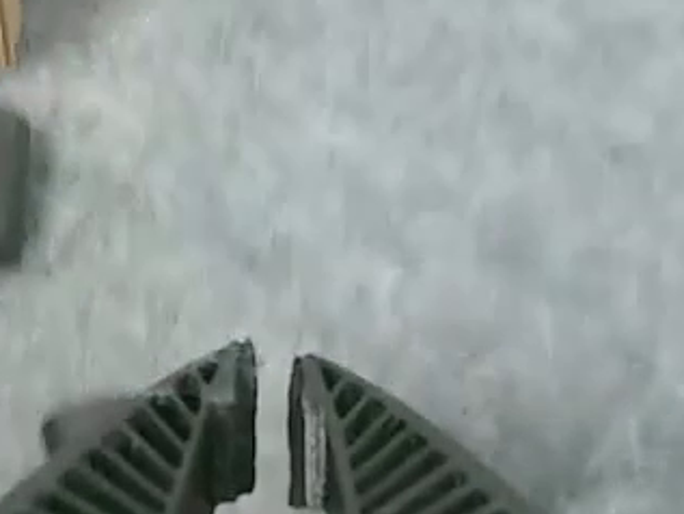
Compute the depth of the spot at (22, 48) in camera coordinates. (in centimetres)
23.6 cm
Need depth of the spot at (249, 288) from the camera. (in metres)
0.210 m
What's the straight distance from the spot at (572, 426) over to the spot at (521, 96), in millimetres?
95 mm
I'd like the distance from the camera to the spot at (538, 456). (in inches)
8.0 in
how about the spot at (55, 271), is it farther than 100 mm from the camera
yes
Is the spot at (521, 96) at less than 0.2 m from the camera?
no
